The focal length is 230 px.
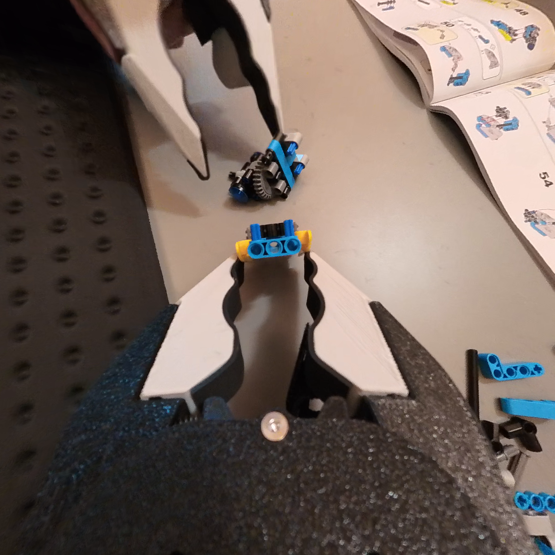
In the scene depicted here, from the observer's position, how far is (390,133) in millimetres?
204

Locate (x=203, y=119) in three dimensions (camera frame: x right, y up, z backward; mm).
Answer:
(-66, 143, -210)

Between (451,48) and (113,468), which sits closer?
(113,468)

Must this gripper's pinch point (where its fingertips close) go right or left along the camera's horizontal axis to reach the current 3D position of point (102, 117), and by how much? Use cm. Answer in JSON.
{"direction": "left", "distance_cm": 14.0}

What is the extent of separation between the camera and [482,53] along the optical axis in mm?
201

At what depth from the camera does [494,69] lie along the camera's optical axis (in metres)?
0.20

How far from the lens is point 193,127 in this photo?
0.14 metres

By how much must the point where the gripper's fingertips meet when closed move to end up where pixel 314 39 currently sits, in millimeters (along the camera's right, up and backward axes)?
(39, 229, -87)

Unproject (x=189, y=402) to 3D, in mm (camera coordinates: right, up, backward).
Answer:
(-24, -34, -63)

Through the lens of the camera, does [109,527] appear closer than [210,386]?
Yes

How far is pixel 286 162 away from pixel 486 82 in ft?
0.68

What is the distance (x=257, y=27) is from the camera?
0.456 ft

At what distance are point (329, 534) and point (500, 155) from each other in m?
0.26

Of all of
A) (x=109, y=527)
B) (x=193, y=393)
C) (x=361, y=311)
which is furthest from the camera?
(x=361, y=311)

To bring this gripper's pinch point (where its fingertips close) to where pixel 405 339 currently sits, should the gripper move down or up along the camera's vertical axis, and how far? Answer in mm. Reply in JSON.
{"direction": "down", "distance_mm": 36}

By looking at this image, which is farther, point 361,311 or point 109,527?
point 361,311

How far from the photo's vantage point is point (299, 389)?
5.76 inches

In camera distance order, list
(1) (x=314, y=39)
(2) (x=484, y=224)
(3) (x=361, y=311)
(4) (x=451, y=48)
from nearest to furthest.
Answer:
(3) (x=361, y=311)
(2) (x=484, y=224)
(4) (x=451, y=48)
(1) (x=314, y=39)

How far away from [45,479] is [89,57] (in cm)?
31.1

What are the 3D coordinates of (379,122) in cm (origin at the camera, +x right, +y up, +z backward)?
(9.1, 13.9, -20.8)

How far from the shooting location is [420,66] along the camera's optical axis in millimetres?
208

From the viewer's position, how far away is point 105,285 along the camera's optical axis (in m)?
0.14

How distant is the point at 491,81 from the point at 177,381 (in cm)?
33.4

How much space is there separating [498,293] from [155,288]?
23.6 cm

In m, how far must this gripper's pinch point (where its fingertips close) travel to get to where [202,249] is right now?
0.06

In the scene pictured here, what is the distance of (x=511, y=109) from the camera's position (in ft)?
0.63

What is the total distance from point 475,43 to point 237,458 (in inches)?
13.20
